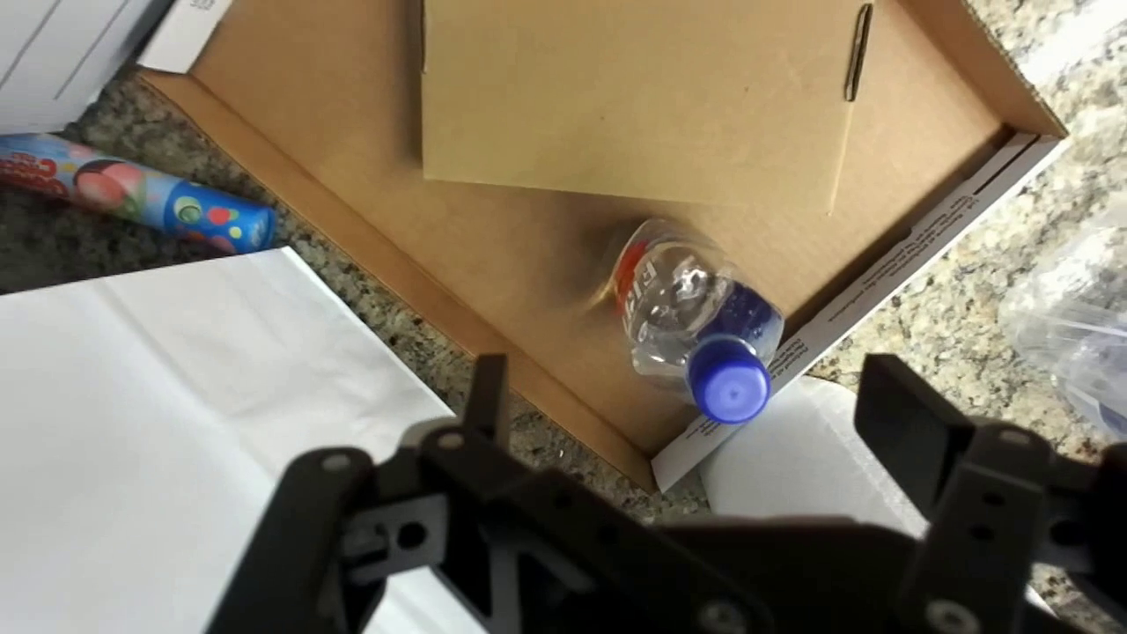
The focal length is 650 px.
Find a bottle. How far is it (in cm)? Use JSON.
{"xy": [702, 324], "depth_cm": 28.3}
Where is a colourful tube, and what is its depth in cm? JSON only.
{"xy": [48, 165], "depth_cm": 37.1}
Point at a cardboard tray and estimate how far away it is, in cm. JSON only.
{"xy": [299, 89], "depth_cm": 38.4}
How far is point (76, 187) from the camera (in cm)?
37.4
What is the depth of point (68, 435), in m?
0.204
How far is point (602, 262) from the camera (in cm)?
41.9
